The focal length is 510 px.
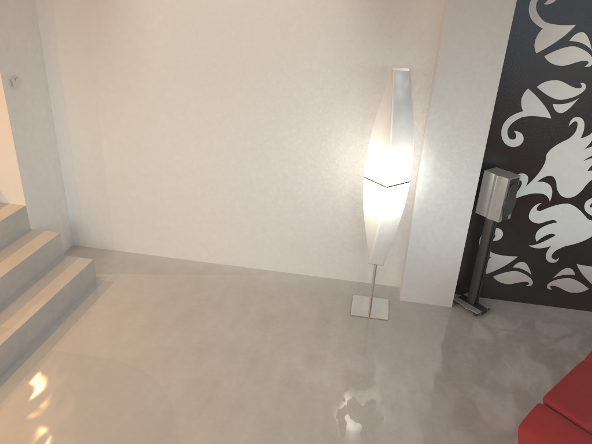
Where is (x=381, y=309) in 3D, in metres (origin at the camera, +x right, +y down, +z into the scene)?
(0.66, 0.67, 3.92)

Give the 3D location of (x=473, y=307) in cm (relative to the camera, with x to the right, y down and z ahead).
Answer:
(136, 66, 394)

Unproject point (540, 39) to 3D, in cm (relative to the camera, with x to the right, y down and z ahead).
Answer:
(158, -118, 330)

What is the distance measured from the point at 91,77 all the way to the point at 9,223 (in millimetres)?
1245

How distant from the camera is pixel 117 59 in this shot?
12.6 ft

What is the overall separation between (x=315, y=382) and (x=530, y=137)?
7.28 ft

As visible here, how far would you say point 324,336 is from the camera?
3592 mm

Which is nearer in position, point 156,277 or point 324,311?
point 324,311

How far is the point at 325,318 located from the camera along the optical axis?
378cm

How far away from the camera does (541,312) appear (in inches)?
157

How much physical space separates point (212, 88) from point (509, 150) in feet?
7.19

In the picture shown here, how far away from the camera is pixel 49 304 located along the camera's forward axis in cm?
350

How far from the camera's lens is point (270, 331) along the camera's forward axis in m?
3.62

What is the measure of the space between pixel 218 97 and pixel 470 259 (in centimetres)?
230

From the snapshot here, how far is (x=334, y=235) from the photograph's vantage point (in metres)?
4.13

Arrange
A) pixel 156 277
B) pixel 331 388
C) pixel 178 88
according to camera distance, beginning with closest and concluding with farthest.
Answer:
pixel 331 388 < pixel 178 88 < pixel 156 277

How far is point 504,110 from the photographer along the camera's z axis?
139 inches

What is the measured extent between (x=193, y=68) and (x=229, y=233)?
1348 mm

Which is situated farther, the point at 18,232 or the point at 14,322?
the point at 18,232

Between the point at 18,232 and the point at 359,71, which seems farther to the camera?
the point at 18,232

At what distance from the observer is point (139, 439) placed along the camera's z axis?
8.95 feet

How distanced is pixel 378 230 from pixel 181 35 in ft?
6.49

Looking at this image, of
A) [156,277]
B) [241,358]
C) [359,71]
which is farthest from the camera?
[156,277]
